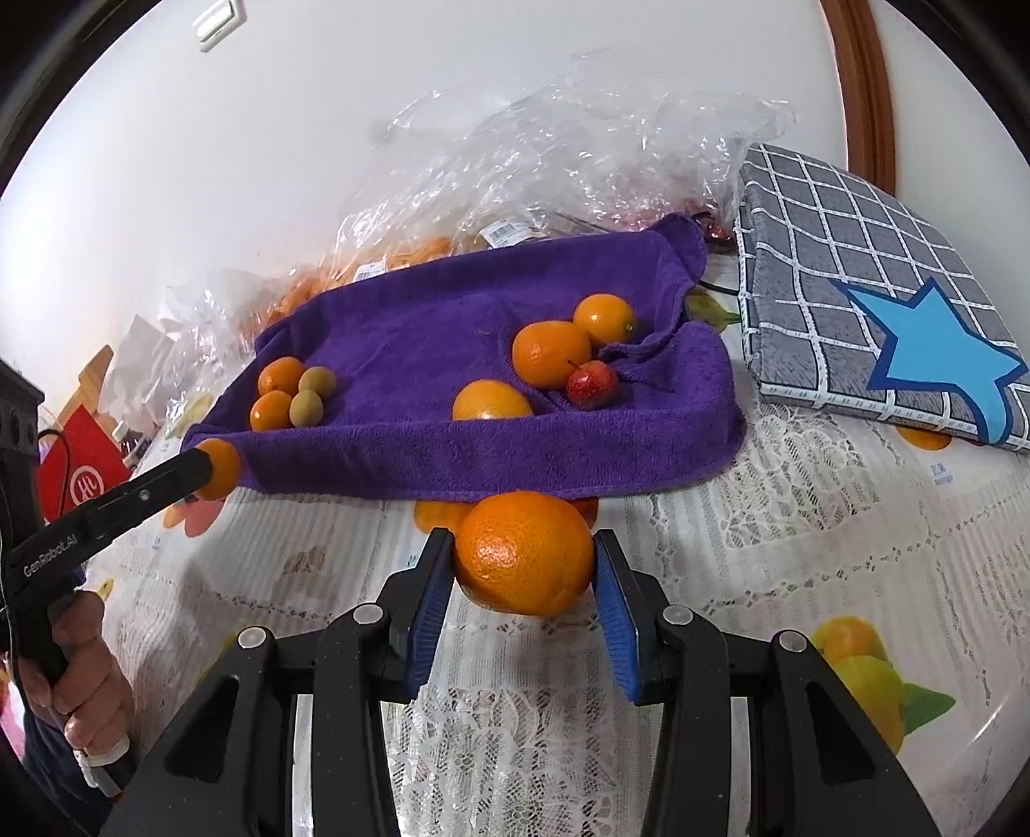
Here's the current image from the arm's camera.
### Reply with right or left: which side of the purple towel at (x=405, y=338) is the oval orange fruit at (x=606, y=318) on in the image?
Right.

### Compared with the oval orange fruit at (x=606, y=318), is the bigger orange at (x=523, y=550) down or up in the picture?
Down.

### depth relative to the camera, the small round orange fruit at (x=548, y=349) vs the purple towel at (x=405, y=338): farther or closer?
Closer.

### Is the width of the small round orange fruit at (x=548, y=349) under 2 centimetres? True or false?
False.

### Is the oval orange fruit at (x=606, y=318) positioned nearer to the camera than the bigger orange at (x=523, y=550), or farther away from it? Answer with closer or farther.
Farther.

